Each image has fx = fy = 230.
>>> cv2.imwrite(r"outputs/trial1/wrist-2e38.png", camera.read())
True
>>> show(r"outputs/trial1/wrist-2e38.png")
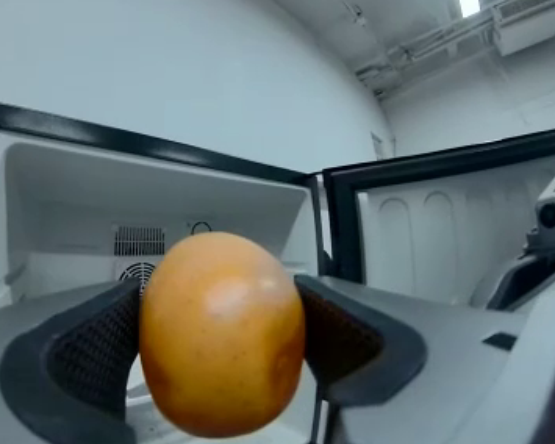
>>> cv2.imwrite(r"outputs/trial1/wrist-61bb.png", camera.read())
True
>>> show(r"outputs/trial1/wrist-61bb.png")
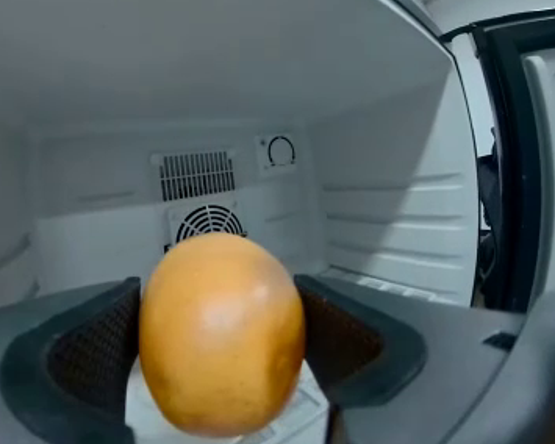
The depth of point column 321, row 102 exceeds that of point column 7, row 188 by 14 cm.
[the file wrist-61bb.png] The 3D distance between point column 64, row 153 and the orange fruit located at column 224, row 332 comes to 22 cm.
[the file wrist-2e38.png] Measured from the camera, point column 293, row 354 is 10 cm away.
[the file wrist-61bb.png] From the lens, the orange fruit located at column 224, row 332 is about 7 cm away.
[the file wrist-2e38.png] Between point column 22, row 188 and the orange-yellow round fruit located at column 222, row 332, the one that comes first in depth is the orange-yellow round fruit located at column 222, row 332.
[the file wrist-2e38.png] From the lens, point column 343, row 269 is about 33 cm away.
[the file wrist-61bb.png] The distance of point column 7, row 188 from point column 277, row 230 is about 29 cm.
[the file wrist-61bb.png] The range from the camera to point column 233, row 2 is 7 cm.
